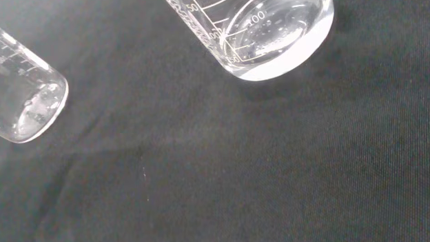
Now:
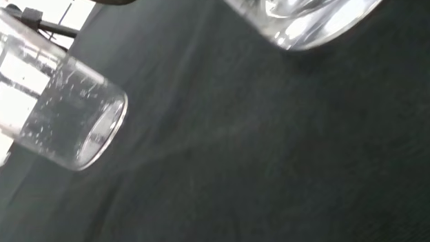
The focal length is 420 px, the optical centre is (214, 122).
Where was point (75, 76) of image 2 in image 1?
[24, 61]
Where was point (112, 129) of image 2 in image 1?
[54, 110]
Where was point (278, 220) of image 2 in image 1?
[214, 209]
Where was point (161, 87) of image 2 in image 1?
[106, 82]
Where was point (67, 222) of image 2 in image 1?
[13, 190]
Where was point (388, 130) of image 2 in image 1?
[284, 162]
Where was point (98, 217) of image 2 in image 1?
[51, 190]
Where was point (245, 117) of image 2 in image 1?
[189, 131]
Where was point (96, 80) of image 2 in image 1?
[40, 65]
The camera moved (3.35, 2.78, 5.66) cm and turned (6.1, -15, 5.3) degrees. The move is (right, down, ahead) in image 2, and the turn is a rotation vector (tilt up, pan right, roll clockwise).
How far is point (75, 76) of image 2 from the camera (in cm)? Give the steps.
Same point in image 1: (24, 61)
Lens distortion: small
Without the rotation = (24, 61) rotated by (-6.1, 15, -5.3) degrees = (143, 121)
Shift in x = 143 − 75 = 68 px
Pixels from centre = 143 − 214 = -71 px
Depth = (focal length × move right − pixels from centre × move ahead) ÷ shift = (420 × 3.35 − (-71) × 5.66) ÷ 68 = (1407 − (-401.86)) ÷ 68 = 1808.86 ÷ 68 = 26.6 cm
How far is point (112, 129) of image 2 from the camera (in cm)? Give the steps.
Same point in image 1: (54, 110)
Lens distortion: small
Without the rotation = (54, 110) rotated by (-6.1, 15, -5.3) degrees = (172, 163)
Shift in x = 172 − 112 = 60 px
Pixels from centre = 172 − 214 = -42 px
Depth = (focal length × move right − pixels from centre × move ahead) ÷ shift = (420 × 3.35 − (-42) × 5.66) ÷ 60 = (1407 − (-237.72)) ÷ 60 = 1644.72 ÷ 60 = 27.4 cm
